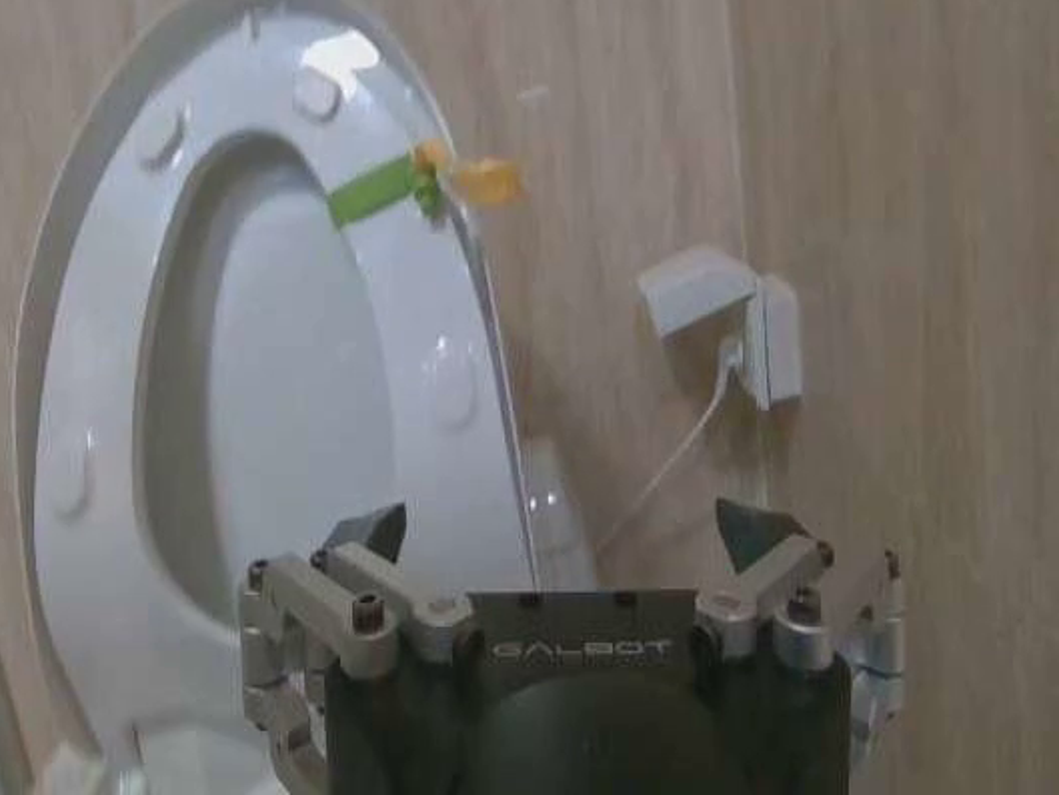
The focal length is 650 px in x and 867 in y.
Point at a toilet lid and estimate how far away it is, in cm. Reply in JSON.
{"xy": [263, 373], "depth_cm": 54.7}
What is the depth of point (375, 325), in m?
0.540
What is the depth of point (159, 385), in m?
0.511
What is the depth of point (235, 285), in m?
0.546
